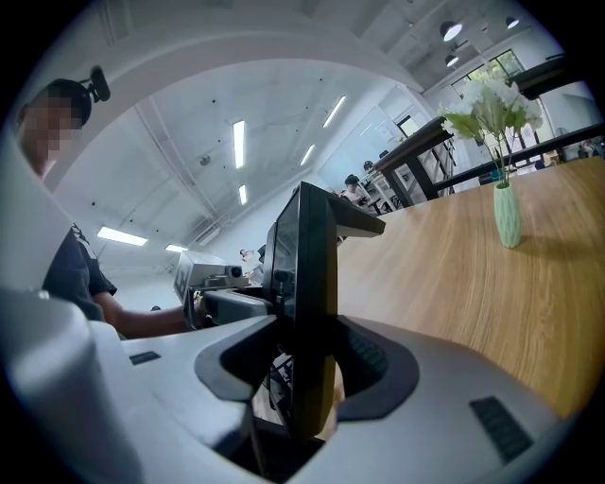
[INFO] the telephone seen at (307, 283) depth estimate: 3.5 inches.
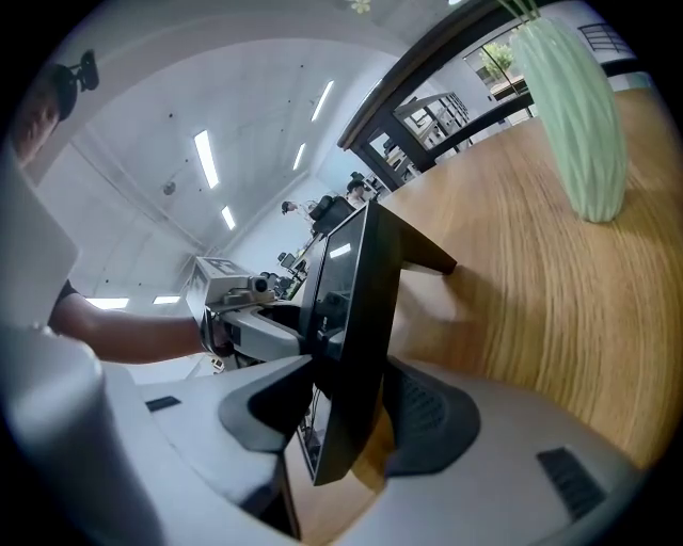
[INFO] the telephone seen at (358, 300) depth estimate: 3.3 inches.
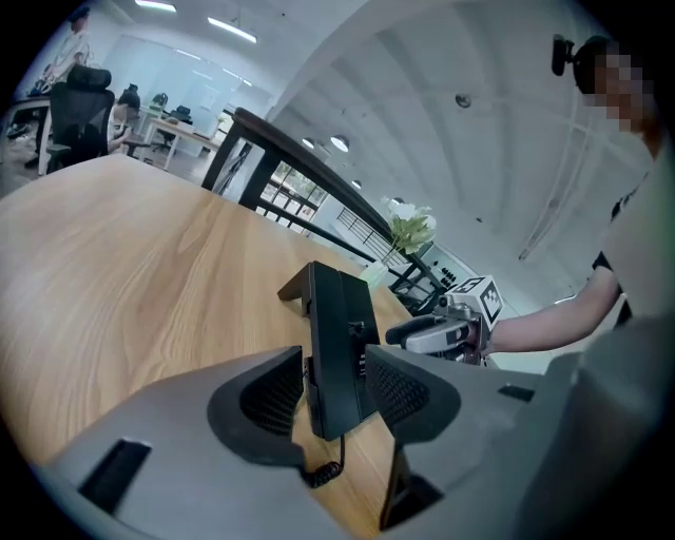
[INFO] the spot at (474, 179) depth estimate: 106.7 inches.
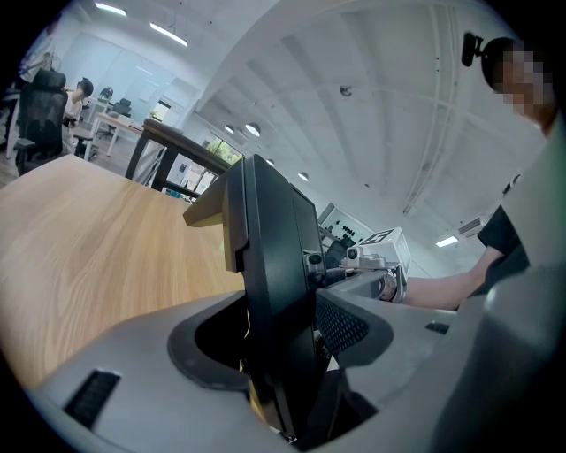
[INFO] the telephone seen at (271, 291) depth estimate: 3.4 inches.
